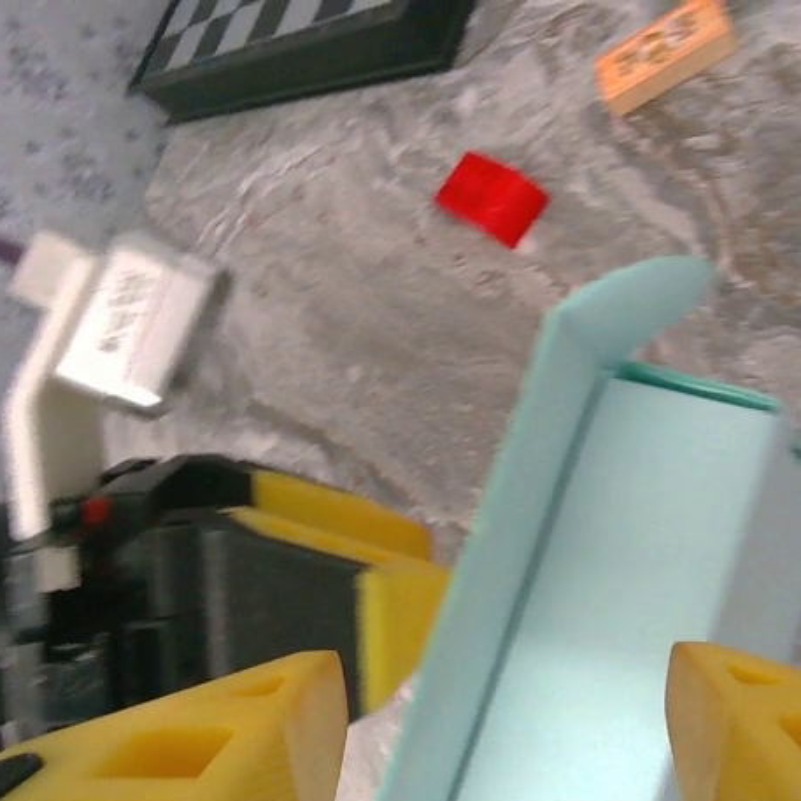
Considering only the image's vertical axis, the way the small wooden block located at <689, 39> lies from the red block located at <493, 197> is up.
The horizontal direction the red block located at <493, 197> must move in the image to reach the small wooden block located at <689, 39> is right.
